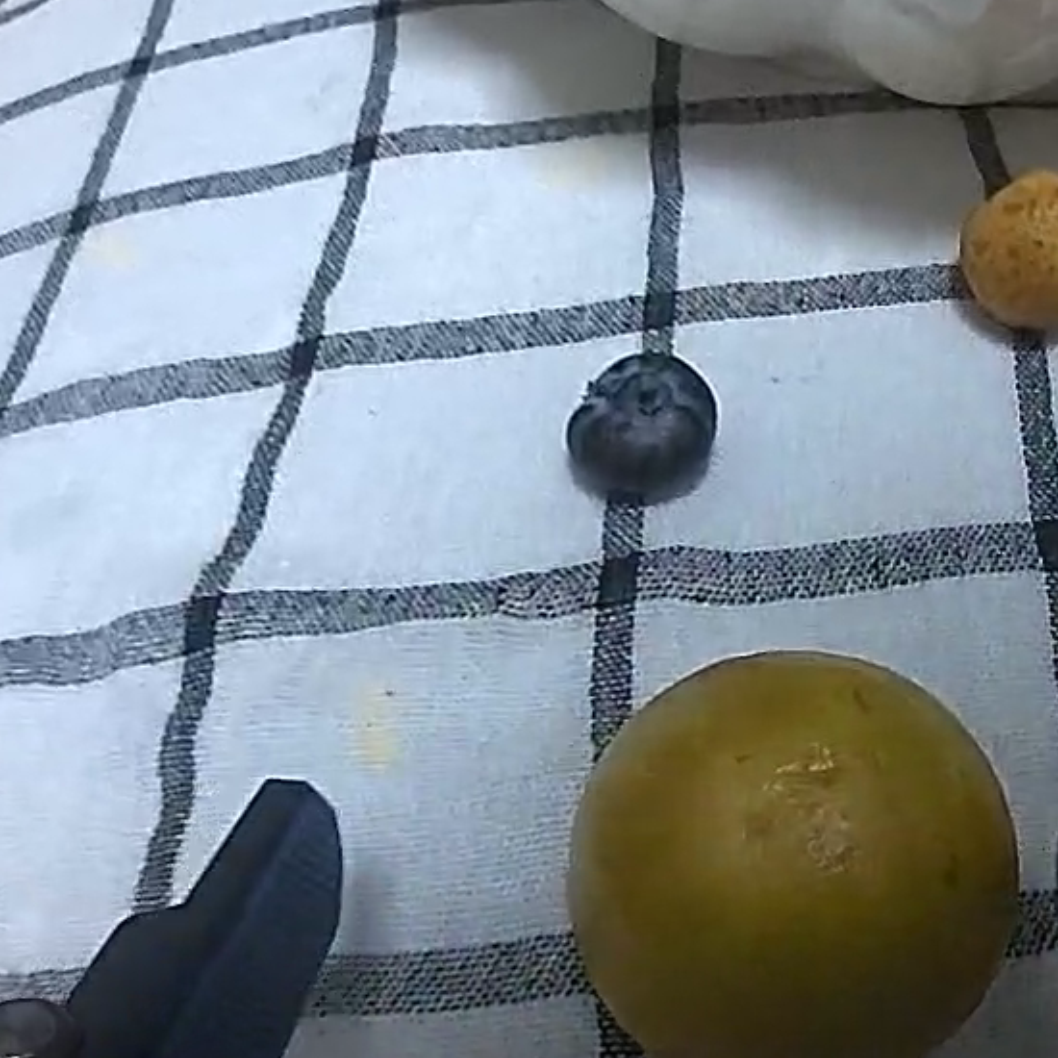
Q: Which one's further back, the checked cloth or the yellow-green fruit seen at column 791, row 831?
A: the checked cloth
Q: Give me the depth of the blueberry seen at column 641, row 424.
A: 16.6cm
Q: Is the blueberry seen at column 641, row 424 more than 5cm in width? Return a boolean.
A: false
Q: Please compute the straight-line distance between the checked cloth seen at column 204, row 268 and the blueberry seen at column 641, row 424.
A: 9.9cm
